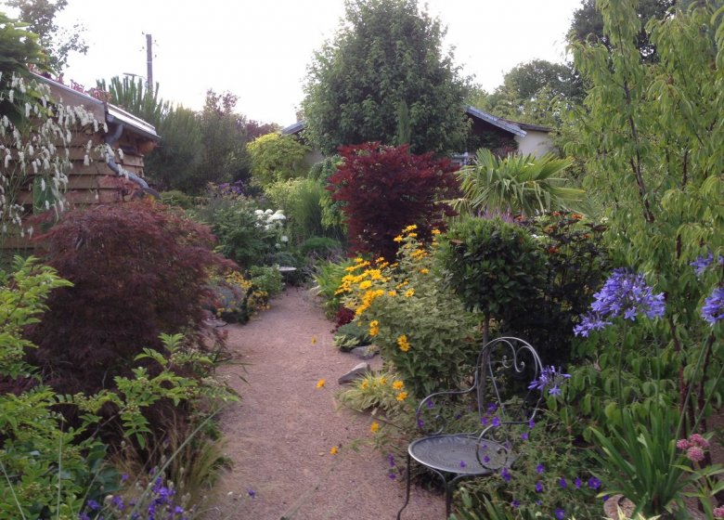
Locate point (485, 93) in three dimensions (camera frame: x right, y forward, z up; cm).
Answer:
(725, 3588, 975)

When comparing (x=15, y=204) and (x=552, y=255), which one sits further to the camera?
(x=15, y=204)

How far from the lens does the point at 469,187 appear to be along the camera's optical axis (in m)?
9.63

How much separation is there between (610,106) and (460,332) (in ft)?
6.70

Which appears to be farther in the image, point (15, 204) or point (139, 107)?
point (139, 107)

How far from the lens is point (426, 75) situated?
53.2 ft

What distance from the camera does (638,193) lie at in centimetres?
316

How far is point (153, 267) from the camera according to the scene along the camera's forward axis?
4.02 m

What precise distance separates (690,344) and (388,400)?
2.11 meters

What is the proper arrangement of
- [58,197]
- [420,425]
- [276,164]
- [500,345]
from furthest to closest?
1. [276,164]
2. [58,197]
3. [500,345]
4. [420,425]

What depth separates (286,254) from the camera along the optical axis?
11.1 meters

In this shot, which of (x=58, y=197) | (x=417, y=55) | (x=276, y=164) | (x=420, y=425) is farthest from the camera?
(x=276, y=164)

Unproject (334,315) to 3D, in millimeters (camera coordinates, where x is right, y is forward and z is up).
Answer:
(-373, 8344, -751)

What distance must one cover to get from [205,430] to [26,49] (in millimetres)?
4258

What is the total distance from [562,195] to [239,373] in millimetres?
5689

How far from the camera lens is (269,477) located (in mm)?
3934

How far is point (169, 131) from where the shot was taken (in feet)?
54.3

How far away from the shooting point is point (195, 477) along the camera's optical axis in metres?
3.44

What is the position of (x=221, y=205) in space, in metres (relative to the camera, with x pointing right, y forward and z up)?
(-2.54, 11.06, 0.98)

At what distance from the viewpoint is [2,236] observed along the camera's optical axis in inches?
231

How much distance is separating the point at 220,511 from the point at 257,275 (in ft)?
21.1

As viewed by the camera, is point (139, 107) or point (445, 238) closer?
point (445, 238)

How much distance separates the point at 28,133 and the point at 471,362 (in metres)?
4.82
